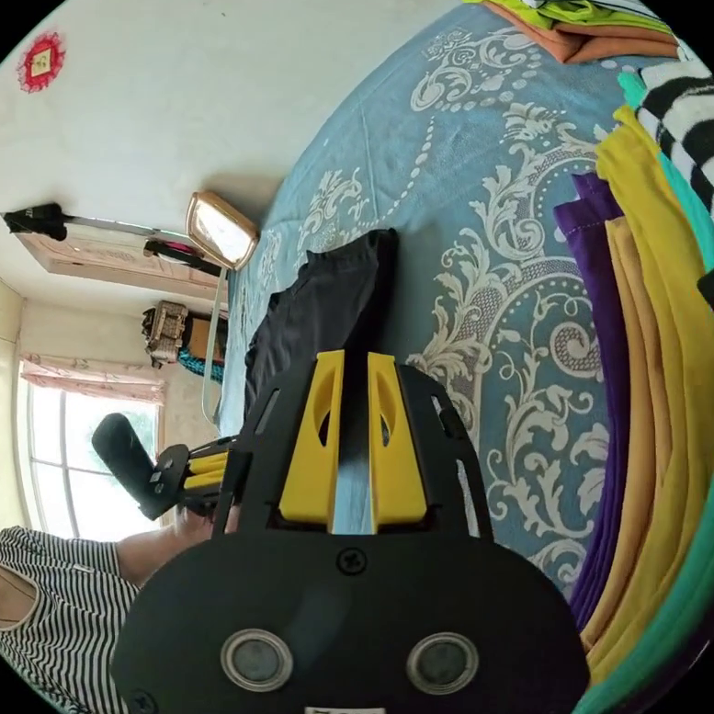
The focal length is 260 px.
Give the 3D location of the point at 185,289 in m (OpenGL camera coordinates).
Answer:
(-1.935, 0.769, -2.491)

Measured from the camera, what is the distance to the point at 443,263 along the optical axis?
29.0cm

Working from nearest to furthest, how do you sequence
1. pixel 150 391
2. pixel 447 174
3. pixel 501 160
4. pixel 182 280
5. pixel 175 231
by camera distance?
1. pixel 501 160
2. pixel 447 174
3. pixel 175 231
4. pixel 182 280
5. pixel 150 391

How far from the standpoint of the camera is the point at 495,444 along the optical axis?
20.7cm

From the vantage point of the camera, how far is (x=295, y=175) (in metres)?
0.895

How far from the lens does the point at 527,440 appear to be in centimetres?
18.4

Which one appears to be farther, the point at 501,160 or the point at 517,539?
the point at 501,160

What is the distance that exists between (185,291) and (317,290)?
276.2cm

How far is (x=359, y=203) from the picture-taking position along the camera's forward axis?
47.6cm

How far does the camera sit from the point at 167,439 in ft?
10.523

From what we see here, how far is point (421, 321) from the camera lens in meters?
0.307

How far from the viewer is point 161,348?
2.526 meters

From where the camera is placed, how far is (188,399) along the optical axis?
3.492 metres

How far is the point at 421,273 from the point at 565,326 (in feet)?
0.620

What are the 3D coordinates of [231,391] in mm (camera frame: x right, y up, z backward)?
(-670, -177, -1272)

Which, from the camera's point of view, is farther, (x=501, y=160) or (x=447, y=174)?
(x=447, y=174)

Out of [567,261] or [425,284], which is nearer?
[567,261]

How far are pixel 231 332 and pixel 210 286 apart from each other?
1.560m

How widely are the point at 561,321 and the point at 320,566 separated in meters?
0.234

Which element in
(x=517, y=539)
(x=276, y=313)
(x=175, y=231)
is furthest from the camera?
(x=175, y=231)

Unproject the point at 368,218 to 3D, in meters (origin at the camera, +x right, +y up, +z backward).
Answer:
(0.021, 0.258, -0.442)

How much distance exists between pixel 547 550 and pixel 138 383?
175.88 inches

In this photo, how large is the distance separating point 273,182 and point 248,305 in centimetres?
62.9
